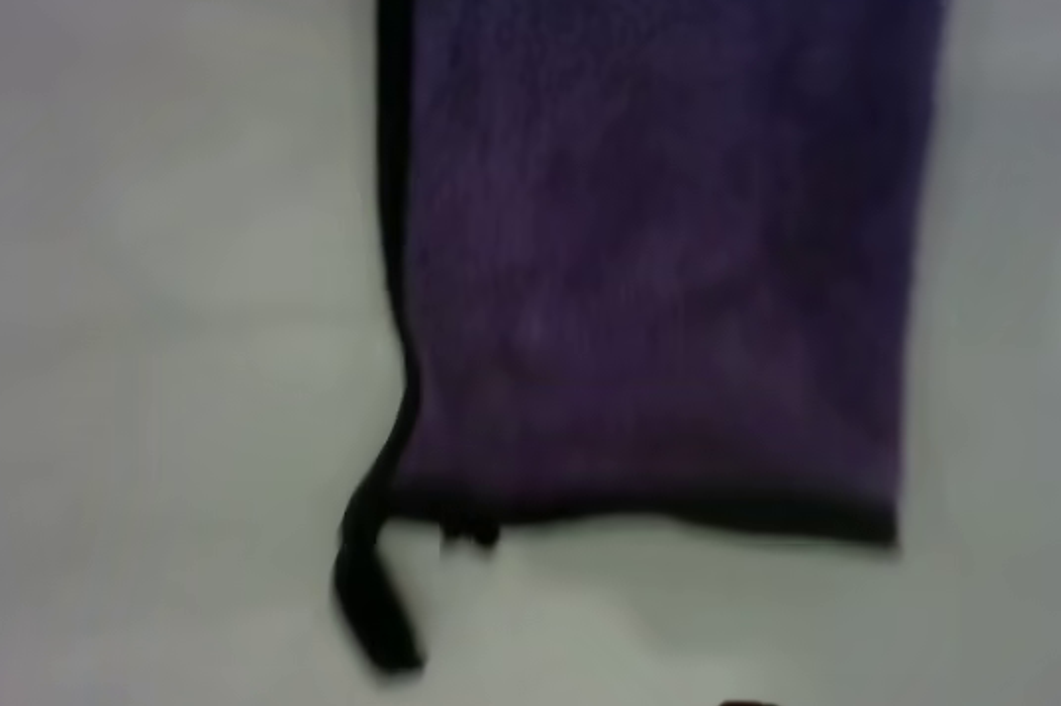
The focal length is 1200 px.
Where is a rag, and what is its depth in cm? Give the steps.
Location: (656, 250)
Opposite edges: (392, 304), (903, 341)
Apparent size = √((903 − 392)² + (341 − 304)²) = 512 px
Real size ≈ 10.8 cm
Depth = focal length × real size ÷ apparent size = 1200 × 10.8 ÷ 512 = 25.3 cm
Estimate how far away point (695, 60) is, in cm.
24.2
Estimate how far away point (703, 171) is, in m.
0.245
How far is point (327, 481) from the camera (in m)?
0.266
